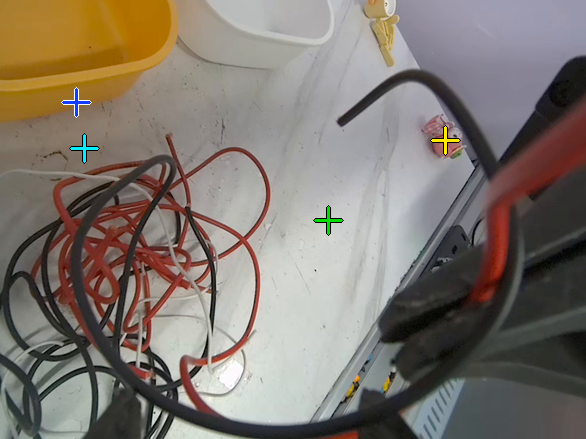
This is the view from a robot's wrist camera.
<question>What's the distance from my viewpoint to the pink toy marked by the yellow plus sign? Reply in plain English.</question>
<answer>Close to 21.5 in.</answer>
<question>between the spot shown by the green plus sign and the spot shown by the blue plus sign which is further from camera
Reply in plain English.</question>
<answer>The spot shown by the green plus sign is more distant.</answer>
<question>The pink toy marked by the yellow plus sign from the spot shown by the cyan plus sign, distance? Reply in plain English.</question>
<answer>approx 18.3 in</answer>
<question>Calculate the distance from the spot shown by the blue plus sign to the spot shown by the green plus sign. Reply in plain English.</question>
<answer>9.9 in or so.</answer>
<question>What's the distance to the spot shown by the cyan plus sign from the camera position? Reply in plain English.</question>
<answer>Approximately 10.0 in.</answer>
